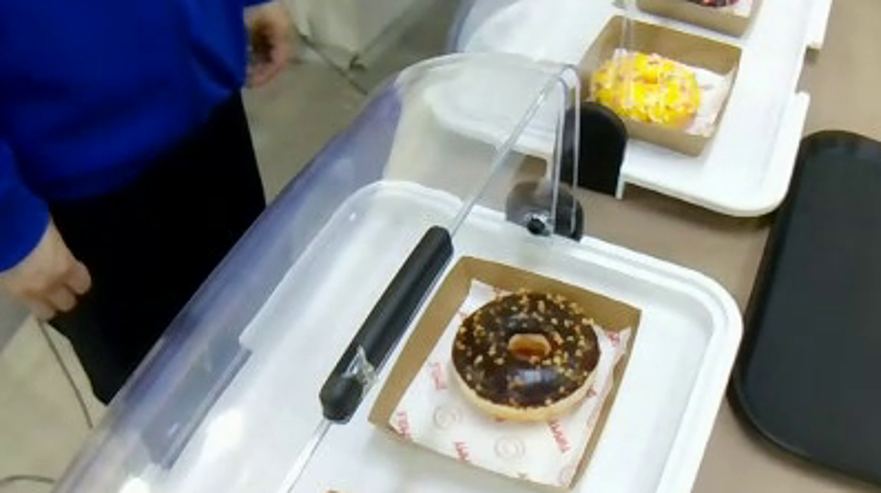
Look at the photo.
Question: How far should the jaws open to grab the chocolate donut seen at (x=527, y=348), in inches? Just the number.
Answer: 3.6

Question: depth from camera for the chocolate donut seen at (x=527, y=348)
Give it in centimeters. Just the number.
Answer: 50.8

